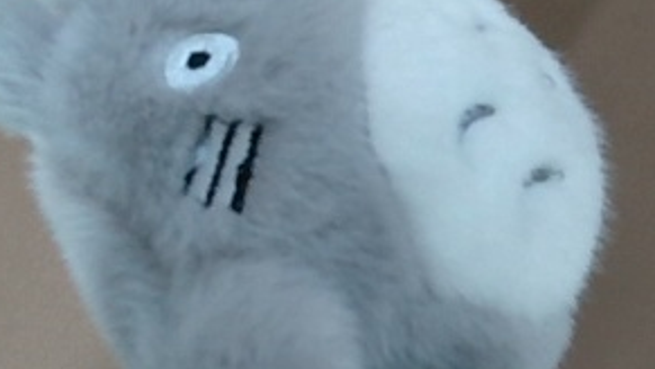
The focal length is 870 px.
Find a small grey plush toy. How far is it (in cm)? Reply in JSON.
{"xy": [318, 174], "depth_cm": 11.9}
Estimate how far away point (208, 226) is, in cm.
12.0
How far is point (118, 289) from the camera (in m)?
0.123
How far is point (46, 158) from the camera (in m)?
0.129
